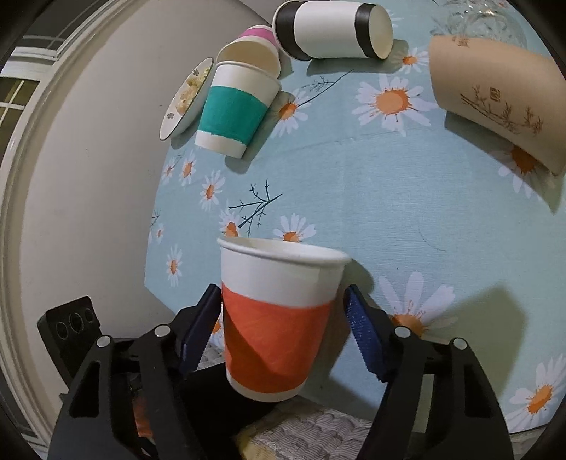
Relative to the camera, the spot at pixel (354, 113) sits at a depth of 14.4 centimetres.
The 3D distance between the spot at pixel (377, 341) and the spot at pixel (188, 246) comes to 26.3 centimetres.
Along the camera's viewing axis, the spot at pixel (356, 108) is 14.3 centimetres out.
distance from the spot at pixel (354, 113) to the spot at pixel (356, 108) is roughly 0.5 centimetres
